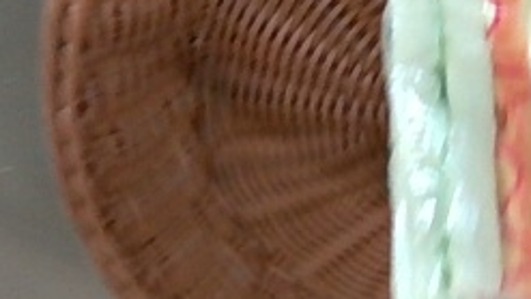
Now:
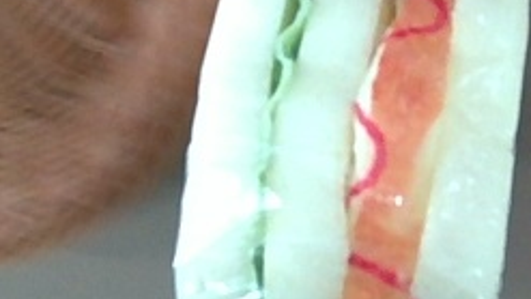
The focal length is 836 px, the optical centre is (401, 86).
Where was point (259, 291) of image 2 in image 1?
moved
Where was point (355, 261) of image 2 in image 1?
moved
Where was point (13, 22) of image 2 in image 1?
hidden
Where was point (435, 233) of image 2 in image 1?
moved
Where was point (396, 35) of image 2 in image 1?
moved
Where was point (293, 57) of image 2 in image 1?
moved
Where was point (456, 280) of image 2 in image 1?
moved
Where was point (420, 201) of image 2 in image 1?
moved
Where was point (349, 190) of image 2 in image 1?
moved
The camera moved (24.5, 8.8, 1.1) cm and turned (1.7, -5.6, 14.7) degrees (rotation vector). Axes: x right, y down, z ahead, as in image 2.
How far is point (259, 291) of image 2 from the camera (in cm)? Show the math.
In image 1: it moved, so can't triangulate
Depth by eye ≈ 11.1 cm
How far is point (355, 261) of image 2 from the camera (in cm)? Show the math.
In image 1: it moved, so can't triangulate
Depth by eye ≈ 11.0 cm
